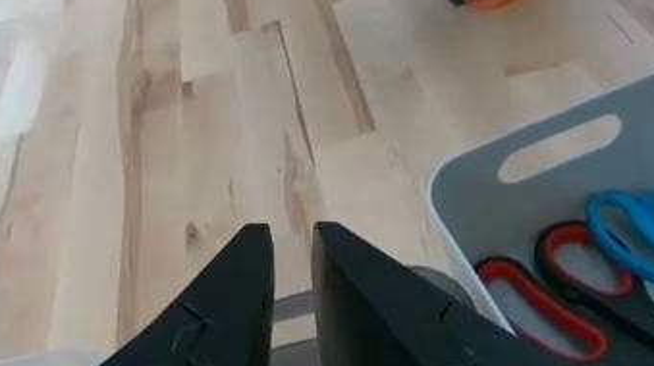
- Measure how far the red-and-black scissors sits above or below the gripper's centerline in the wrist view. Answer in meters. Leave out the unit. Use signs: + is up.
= -0.114
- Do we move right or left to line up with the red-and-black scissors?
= right
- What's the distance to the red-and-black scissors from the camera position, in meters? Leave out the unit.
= 0.259
